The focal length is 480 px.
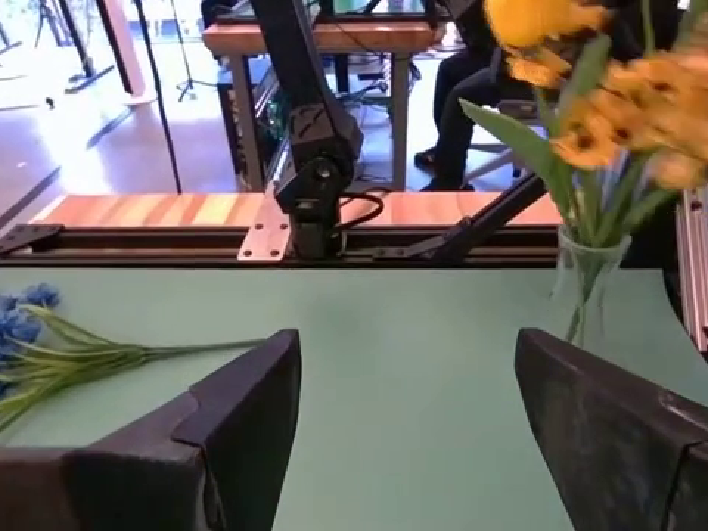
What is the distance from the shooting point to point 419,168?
246.0cm

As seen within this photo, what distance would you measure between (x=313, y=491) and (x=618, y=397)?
0.995 feet

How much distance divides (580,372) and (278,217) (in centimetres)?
52.5

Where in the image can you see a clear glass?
[584, 288]

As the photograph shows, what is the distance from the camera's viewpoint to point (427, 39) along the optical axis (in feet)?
5.016

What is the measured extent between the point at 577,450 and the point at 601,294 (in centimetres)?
28.8

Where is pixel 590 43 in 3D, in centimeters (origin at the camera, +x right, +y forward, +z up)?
(11.0, 21.8, 10.3)

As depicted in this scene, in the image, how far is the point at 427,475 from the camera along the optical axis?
1.104 feet

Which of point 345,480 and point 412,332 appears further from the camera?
point 412,332

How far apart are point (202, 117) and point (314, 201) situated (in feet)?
9.801

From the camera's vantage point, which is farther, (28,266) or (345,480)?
(28,266)

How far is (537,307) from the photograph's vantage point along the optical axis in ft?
1.499

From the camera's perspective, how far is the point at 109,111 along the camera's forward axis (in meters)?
3.305

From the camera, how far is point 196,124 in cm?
307.5

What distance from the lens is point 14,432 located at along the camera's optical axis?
377 millimetres

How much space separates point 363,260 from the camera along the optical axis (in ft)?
1.690

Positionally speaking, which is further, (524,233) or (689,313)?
(524,233)

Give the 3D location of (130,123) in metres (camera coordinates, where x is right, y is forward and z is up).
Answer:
(-1.454, 3.136, 0.927)
